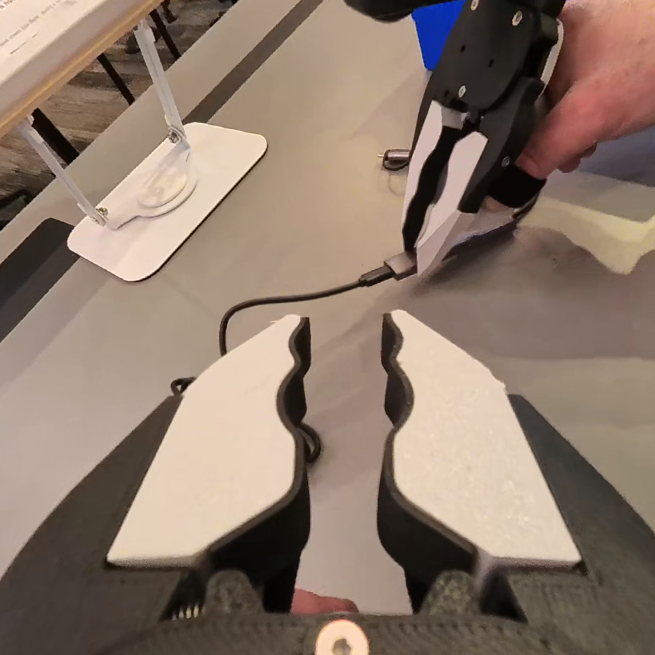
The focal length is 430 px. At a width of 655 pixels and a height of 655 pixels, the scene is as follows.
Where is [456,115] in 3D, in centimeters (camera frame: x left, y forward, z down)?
(-8.3, 27.6, -13.4)

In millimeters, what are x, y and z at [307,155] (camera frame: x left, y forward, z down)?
(19, 471, -183)

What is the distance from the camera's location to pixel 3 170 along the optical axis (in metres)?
2.495

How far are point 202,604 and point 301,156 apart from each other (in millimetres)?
467

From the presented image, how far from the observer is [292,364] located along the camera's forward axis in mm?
102

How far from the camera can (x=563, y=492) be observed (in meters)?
0.068

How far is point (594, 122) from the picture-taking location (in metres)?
0.223

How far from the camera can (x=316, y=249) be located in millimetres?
391

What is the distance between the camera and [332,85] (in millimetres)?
531

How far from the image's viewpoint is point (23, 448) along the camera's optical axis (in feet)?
1.218

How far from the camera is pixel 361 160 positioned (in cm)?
43.8

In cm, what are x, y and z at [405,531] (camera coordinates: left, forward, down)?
(-1.3, 6.7, 3.3)

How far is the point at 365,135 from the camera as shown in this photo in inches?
18.04

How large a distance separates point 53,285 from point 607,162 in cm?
55.0
